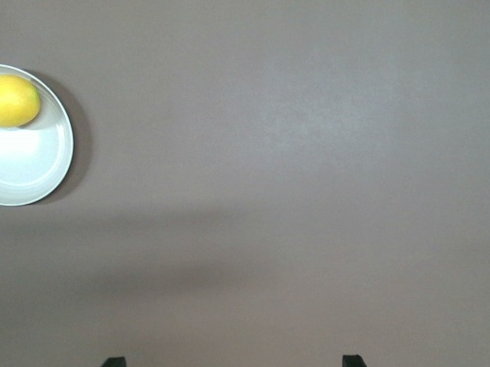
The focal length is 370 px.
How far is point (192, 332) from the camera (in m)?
0.59
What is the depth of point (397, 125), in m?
0.55
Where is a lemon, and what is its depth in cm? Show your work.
Location: (7, 99)
Edges: (7, 75), (7, 126)
Span in pixels = 126 − 75 = 51 px
Physical span ≈ 6.6 cm
Distance from the camera = focal length × physical span / span in pixels = 370 × 6.6 / 51 = 47.9 cm
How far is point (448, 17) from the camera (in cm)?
51.9
